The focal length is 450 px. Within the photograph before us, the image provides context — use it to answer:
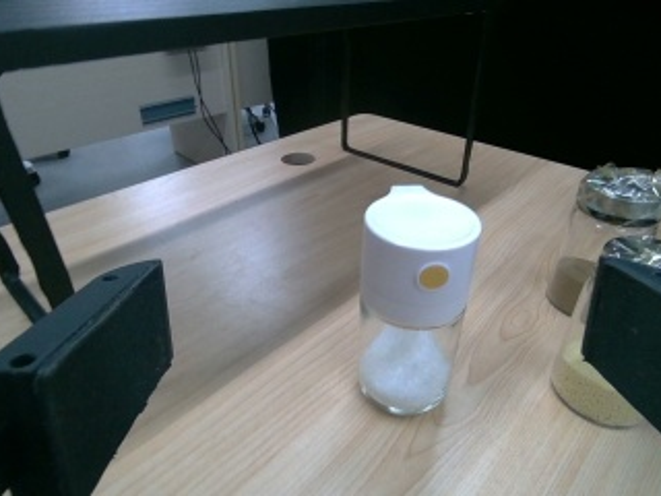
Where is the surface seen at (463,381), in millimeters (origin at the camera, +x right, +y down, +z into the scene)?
(98, 98, 331)

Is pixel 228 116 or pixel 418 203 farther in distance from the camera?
pixel 228 116

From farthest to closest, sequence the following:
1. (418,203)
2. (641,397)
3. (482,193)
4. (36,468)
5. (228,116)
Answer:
1. (228,116)
2. (482,193)
3. (418,203)
4. (641,397)
5. (36,468)

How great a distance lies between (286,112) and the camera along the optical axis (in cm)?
180.7

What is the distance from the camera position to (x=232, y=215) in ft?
1.802

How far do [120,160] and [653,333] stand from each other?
8.415 feet

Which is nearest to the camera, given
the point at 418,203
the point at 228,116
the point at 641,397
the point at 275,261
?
the point at 641,397

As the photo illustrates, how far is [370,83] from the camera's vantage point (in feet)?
4.638

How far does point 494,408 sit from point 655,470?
0.096 m

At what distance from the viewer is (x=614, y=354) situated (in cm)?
8.9

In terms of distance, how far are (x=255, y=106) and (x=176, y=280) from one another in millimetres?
1732

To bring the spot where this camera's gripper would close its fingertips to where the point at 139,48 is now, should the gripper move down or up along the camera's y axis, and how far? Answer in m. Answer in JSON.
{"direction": "up", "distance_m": 0.114}

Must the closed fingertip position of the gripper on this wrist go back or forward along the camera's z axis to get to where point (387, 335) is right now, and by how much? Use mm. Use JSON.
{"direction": "forward", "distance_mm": 150}

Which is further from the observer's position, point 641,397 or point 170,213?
point 170,213

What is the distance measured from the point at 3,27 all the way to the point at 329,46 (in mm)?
1459

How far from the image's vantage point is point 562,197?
595mm

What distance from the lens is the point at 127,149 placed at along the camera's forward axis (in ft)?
8.011

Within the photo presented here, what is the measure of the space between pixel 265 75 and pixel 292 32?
71.30 inches

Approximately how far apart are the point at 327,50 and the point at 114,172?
1.283 metres

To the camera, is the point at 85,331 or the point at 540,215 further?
the point at 540,215

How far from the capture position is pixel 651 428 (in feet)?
0.966

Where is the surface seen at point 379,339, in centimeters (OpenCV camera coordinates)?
(2.9, 5.5, 26.9)

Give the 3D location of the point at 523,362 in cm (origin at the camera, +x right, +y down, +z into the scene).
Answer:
(14.9, 8.9, 34.7)

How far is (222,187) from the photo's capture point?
62.3cm

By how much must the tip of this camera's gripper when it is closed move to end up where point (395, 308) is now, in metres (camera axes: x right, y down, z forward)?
(0.027, 0.026, 0.137)

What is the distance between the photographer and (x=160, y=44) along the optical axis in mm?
245

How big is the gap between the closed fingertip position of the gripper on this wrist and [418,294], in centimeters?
13.5
